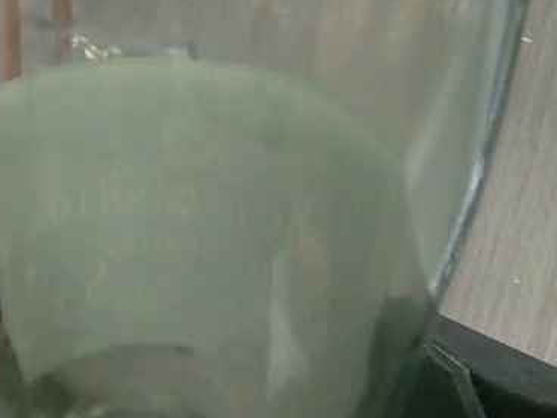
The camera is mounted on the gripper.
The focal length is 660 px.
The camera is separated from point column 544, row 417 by 2.9 in.
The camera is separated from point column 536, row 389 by 3.2 in.
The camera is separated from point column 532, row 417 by 3.0 in.
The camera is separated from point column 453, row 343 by 4.0 in.
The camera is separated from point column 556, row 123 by 20.3 in.
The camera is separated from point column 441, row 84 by 15.3 in.
